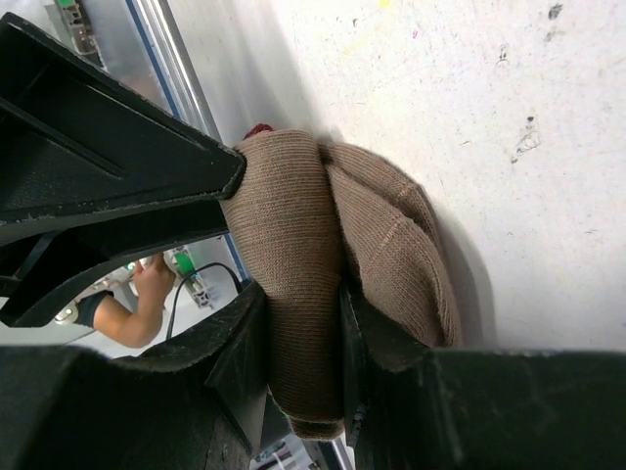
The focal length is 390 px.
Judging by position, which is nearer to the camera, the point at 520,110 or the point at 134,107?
the point at 520,110

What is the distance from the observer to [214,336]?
8.5 cm

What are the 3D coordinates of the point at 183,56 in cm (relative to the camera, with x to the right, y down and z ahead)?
(-8.4, -10.8, 23.3)

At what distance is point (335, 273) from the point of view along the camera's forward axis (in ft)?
0.40

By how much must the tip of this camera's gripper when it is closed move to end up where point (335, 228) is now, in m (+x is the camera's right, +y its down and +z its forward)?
(0.010, -0.020, -0.028)

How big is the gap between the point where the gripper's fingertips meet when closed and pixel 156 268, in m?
0.78

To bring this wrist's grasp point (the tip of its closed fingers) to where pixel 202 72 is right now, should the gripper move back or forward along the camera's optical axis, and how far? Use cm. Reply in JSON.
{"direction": "forward", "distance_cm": 6.5}

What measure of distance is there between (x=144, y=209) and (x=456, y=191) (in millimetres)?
92

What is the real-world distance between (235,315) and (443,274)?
53 mm

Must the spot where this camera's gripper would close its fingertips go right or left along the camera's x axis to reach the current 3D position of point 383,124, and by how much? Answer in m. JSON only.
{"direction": "right", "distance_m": 0.022}

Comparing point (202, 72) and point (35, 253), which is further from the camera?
point (202, 72)

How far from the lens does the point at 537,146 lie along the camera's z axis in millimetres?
67

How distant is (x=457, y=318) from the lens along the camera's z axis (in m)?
0.10

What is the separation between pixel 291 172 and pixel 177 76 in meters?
0.19

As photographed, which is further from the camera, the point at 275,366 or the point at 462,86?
the point at 275,366

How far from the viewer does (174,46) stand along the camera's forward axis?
0.23 meters

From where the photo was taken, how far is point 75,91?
121 mm

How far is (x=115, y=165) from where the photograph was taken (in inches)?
4.64

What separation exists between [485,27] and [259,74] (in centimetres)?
10.5

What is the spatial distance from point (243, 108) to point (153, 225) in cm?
6.9

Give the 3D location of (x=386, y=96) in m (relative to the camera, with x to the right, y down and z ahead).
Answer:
(0.016, -0.034, 0.095)

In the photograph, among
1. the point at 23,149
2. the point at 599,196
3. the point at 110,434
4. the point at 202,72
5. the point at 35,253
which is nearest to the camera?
the point at 110,434

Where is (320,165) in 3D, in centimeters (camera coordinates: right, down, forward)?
(0.0, -2.1, 12.1)

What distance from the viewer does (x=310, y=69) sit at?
0.12m

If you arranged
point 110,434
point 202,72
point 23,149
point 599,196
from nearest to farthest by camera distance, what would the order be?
point 110,434 < point 599,196 < point 23,149 < point 202,72

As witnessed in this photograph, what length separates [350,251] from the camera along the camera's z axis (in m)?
0.12

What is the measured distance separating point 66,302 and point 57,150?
91mm
